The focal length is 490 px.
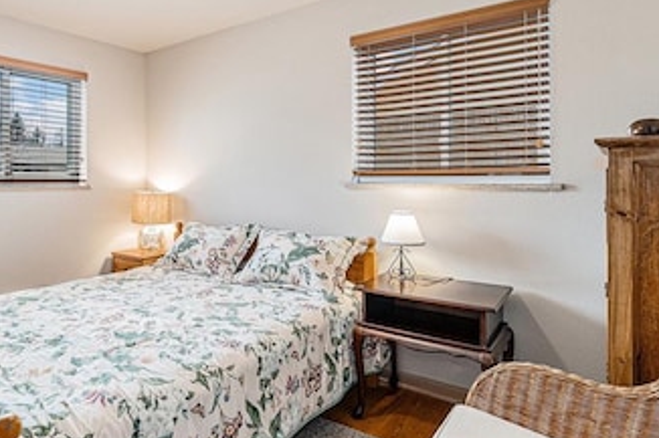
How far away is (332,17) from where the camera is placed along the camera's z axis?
3.37 metres

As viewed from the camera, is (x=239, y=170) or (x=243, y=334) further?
(x=239, y=170)

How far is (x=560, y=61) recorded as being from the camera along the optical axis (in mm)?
2839

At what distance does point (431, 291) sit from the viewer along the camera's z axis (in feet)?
9.24

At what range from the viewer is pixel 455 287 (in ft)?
9.66

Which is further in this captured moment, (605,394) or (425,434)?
(425,434)

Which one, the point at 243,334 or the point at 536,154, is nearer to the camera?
the point at 243,334

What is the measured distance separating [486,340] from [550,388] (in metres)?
0.70

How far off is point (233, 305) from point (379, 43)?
1.90m

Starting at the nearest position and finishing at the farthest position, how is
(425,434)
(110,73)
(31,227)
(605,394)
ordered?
(605,394)
(425,434)
(31,227)
(110,73)

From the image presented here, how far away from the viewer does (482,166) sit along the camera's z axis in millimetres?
3058

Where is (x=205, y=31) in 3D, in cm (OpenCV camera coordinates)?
(-103, -155, 382)

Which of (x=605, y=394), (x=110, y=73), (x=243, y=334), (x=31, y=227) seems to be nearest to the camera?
(x=605, y=394)

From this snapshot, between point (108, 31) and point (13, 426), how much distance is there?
3.38 metres

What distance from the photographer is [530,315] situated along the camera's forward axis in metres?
2.98

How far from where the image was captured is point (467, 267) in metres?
3.12

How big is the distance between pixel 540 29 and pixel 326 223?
1638 millimetres

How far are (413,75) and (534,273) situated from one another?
130 centimetres

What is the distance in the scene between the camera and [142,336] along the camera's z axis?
206cm

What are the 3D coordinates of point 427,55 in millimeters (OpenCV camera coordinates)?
(541, -1004, 3151)

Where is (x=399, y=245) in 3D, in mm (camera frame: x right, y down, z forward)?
(347, 135, 3043)

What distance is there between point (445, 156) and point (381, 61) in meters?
0.74

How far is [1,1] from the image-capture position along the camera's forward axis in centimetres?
278
